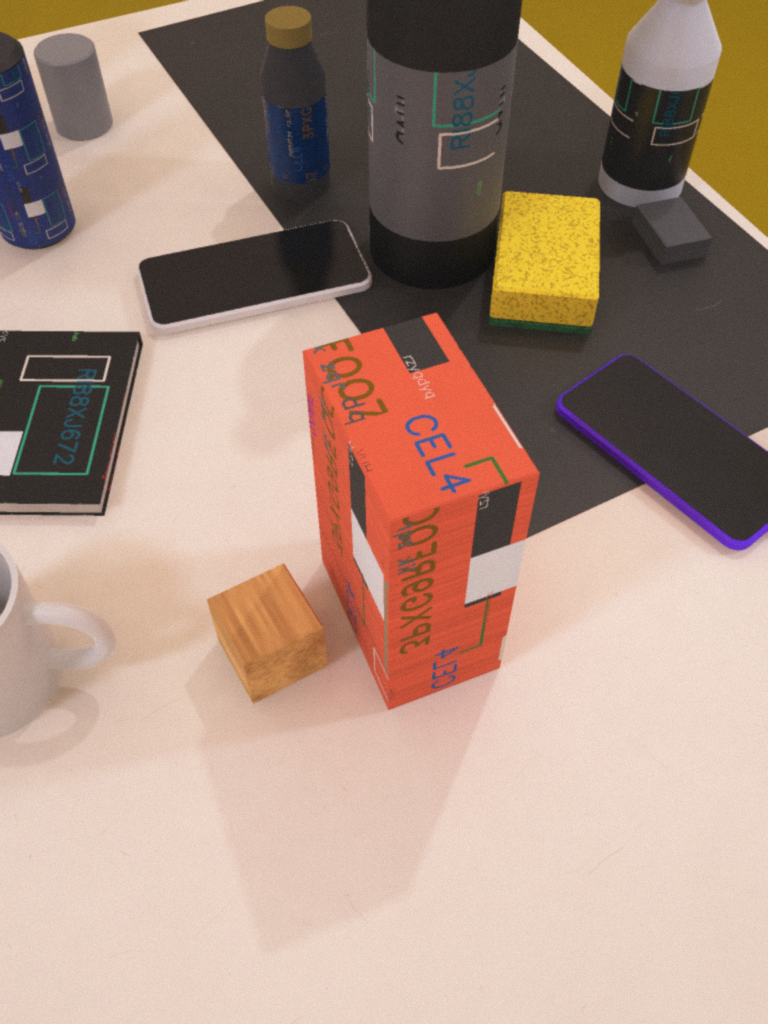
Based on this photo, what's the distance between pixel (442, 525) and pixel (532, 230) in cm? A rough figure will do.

about 35 centimetres

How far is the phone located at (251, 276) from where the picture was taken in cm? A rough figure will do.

about 66 centimetres

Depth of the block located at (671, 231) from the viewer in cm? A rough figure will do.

about 68 centimetres

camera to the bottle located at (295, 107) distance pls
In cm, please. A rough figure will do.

about 66 centimetres

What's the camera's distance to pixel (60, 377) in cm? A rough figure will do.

about 60 centimetres

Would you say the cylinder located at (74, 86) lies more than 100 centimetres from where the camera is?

no

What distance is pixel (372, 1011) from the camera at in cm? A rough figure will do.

about 41 centimetres

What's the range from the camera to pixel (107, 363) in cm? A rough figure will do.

about 61 centimetres

